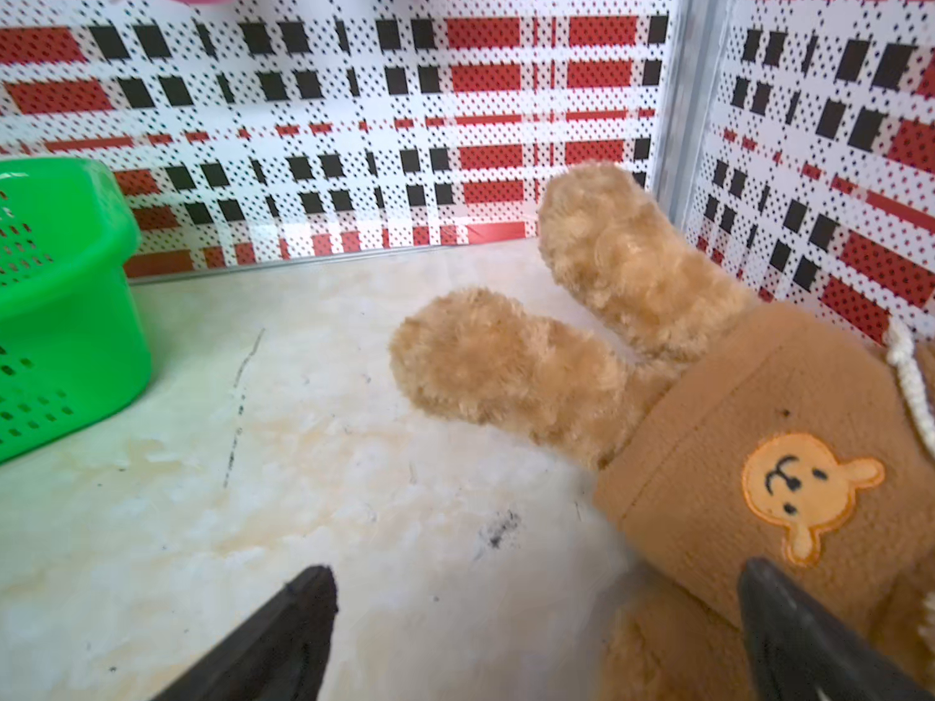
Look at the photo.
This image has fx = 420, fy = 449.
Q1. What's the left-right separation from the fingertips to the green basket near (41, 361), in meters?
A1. 0.264 m to the left

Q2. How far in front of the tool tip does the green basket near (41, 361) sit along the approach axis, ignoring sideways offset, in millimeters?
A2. 136 mm

